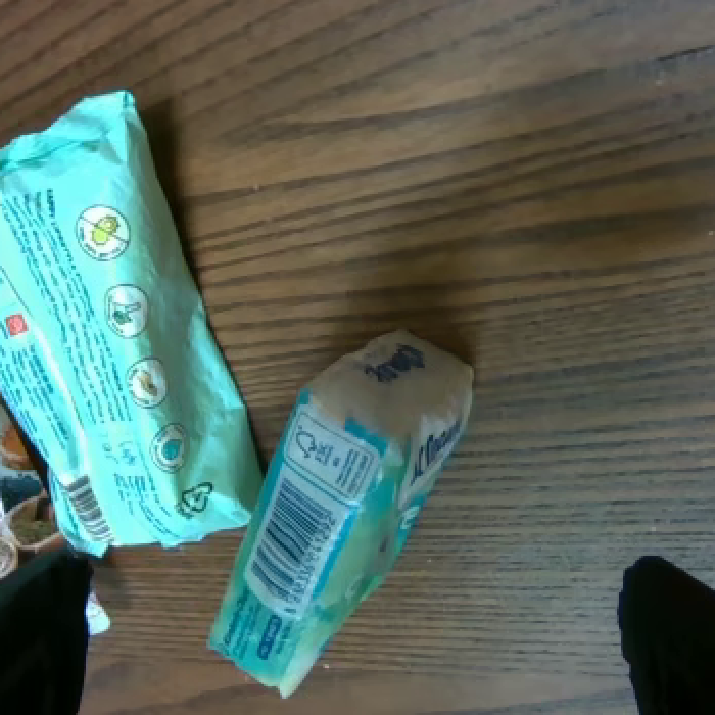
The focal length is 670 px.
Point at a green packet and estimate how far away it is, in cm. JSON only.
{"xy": [43, 233], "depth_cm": 16.1}
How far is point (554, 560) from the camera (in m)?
0.173
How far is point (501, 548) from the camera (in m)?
0.177
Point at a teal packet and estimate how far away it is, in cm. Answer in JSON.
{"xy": [380, 417], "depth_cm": 12.3}
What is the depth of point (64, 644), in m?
0.087
